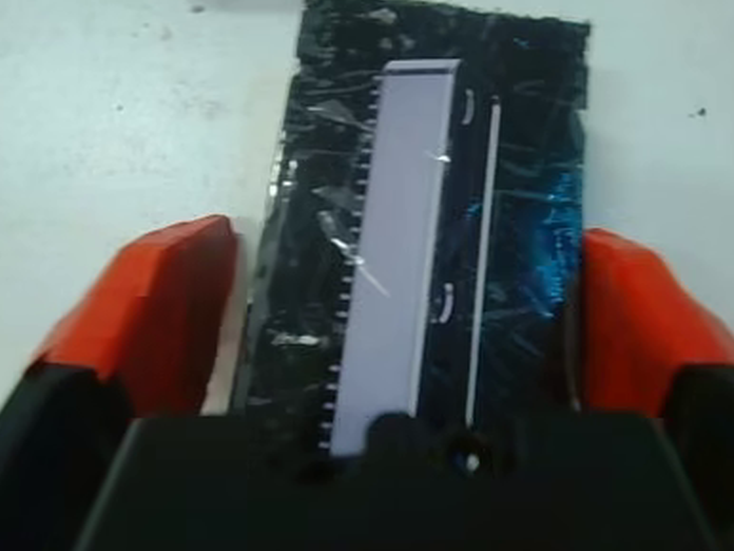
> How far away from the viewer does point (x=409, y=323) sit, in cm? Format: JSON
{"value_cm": 9.3}
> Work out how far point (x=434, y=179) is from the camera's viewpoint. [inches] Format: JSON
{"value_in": 3.9}
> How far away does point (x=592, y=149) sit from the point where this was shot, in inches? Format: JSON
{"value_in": 4.9}
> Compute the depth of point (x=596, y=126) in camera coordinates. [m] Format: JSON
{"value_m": 0.125}
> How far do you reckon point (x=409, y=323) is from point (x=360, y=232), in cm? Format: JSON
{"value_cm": 1.8}
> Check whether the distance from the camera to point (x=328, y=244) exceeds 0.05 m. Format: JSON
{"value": true}
